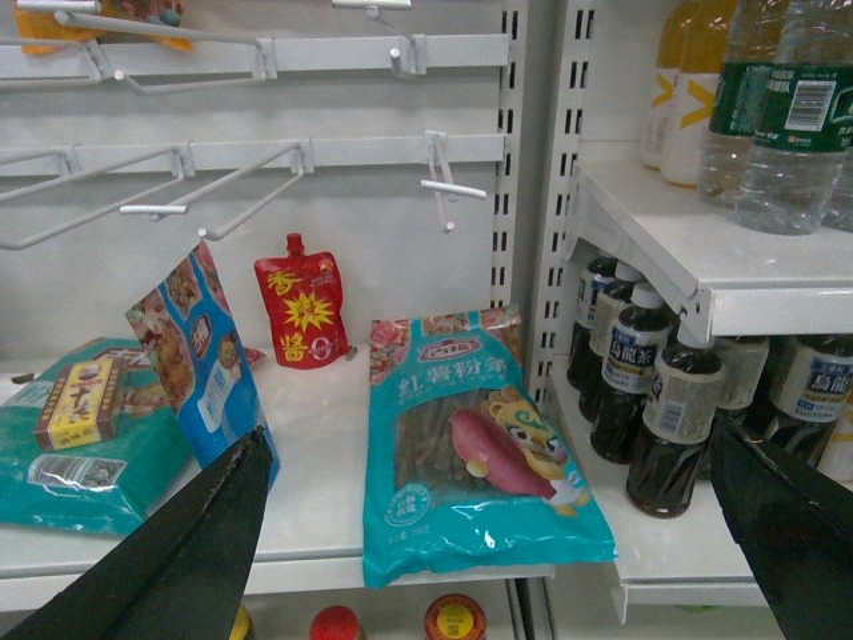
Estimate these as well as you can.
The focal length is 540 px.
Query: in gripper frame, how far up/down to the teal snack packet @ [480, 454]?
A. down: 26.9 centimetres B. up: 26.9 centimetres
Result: A
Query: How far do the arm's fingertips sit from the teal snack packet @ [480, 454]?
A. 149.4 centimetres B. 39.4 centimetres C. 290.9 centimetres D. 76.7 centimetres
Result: B
